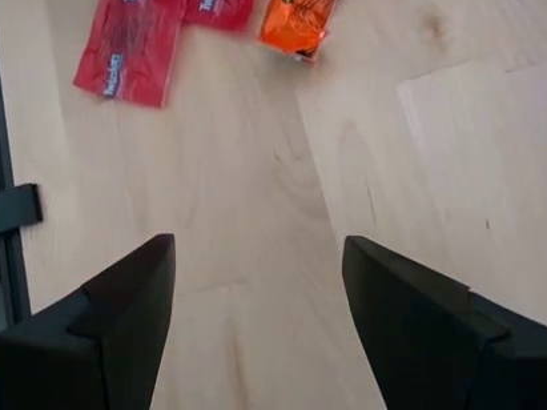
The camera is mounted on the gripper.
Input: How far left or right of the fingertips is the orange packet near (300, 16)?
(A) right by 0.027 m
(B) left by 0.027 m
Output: A
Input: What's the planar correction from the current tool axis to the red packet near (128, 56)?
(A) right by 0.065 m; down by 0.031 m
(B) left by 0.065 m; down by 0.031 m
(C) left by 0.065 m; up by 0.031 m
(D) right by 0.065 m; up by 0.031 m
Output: C
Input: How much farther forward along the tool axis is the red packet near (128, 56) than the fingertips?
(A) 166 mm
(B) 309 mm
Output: A
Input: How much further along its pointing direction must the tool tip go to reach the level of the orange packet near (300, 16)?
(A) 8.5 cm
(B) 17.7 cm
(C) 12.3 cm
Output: C
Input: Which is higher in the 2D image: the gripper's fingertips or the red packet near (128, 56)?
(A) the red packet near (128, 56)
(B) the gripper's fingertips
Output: A
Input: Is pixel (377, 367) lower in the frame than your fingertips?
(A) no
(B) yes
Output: B
